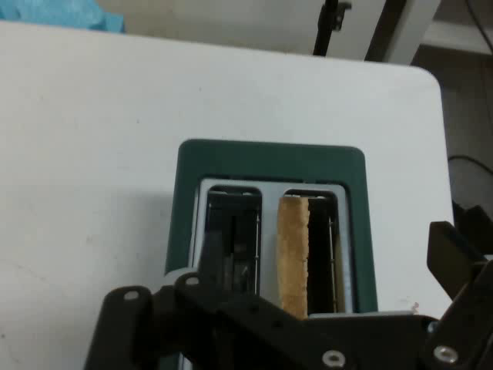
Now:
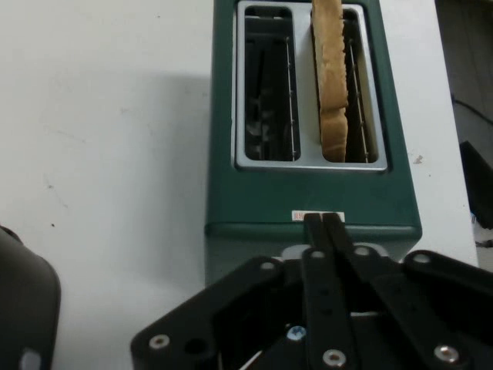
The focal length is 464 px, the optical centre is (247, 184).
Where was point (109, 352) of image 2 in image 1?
out of view
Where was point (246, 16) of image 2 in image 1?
[212, 192]
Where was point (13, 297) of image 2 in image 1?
out of view
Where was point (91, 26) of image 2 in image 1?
[63, 132]
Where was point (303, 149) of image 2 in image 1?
out of view
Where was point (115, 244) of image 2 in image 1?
out of view
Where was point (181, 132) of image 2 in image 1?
[150, 265]
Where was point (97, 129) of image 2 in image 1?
[58, 261]
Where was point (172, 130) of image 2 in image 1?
[141, 263]
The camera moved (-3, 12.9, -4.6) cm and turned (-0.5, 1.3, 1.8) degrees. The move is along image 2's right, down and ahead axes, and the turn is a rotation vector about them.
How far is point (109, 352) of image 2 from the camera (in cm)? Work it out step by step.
In image 1: out of view, so can't triangulate
Depth by eye ≈ 37.5 cm
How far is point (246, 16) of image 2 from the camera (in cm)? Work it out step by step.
In image 1: (212, 192)
Lens distortion: small
Corrected for the turn = (212, 192) rotated by (0.5, -1.3, -1.8) degrees = (202, 189)
Disparity in y = 189 - 16 = 173 px
Pixels from centre = 189 - 184 = 5 px
Depth = (focal length * move down - pixels from centre * move ahead) / disparity = (464 * 12.9 - 5 * (-4.6)) / 173 = (5985.6 - (-23)) / 173 = 6008.6 / 173 = 34.7 cm
